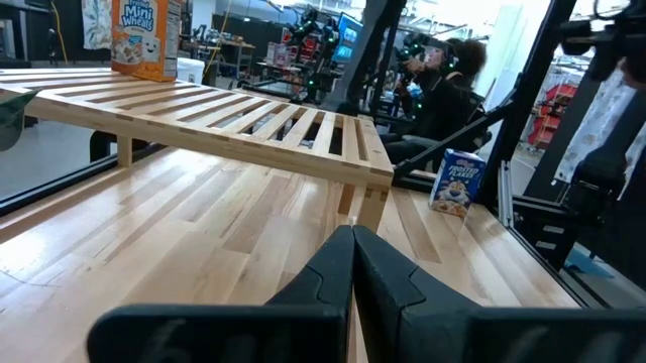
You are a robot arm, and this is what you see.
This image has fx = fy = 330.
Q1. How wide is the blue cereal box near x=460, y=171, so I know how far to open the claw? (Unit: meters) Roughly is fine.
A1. 0.08

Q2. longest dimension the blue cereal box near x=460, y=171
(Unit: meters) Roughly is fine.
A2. 0.12

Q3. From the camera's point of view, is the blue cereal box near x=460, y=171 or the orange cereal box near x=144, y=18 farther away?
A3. blue cereal box

